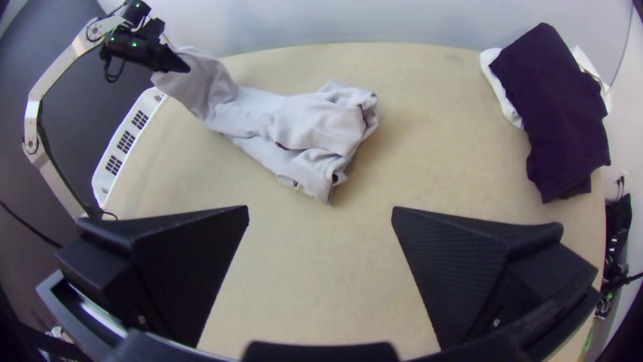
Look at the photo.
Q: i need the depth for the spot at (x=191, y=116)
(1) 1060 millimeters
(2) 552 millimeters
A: (2) 552 millimeters
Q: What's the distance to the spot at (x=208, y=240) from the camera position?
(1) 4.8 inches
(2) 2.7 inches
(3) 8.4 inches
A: (2) 2.7 inches
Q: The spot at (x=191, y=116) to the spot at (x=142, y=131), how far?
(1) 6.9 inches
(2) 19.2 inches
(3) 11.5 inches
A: (3) 11.5 inches
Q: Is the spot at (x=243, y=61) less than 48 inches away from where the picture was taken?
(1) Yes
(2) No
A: (1) Yes
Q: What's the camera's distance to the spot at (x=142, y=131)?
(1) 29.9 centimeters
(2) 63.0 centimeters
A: (2) 63.0 centimeters
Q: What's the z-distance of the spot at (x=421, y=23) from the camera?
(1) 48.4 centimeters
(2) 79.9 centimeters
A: (1) 48.4 centimeters
